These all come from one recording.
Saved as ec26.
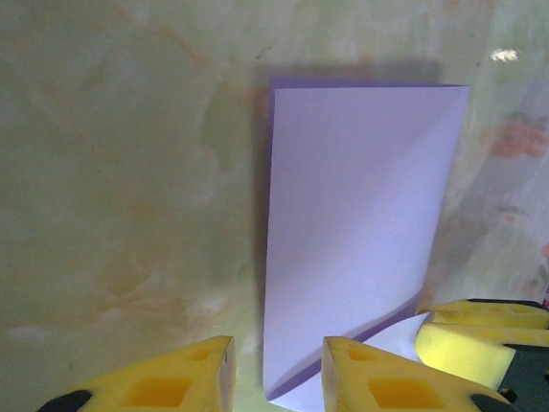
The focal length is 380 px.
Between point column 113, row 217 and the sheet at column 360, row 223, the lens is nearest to point column 113, row 217.
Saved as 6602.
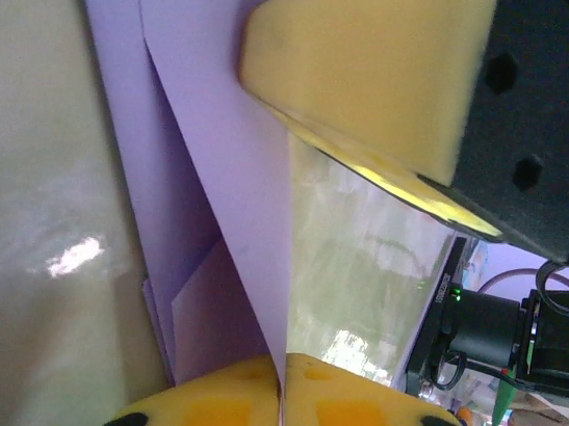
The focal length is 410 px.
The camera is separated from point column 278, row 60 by 7.0 cm.
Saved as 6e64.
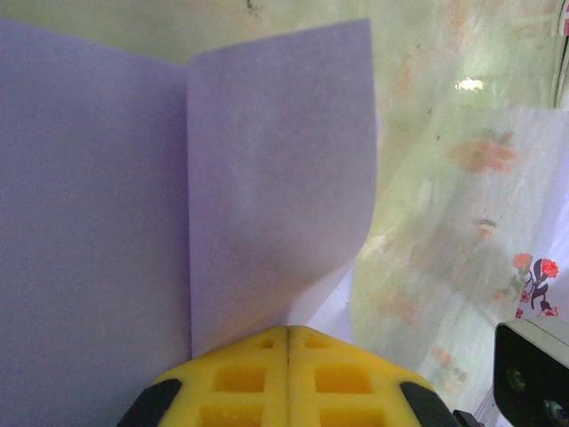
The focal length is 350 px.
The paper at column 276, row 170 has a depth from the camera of 7.9 cm.
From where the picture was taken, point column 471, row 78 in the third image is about 15.8 cm away.
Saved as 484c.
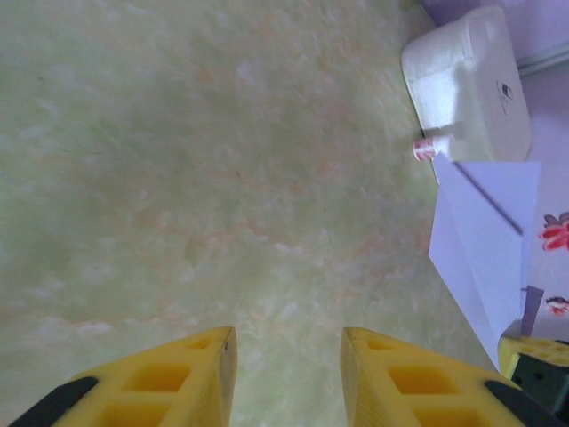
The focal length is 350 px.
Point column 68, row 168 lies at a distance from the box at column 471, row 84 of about 47.5 cm.
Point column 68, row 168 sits 19.4 cm from the camera.
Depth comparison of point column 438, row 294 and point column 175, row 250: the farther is point column 438, row 294.
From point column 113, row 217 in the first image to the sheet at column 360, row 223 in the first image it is 9.1 cm.
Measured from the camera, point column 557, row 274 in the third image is 57.6 cm away.
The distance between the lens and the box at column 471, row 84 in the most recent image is 45.7 cm.
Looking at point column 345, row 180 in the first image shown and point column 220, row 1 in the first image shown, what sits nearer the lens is point column 220, row 1 in the first image shown.
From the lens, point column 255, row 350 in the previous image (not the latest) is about 7.6 cm away.
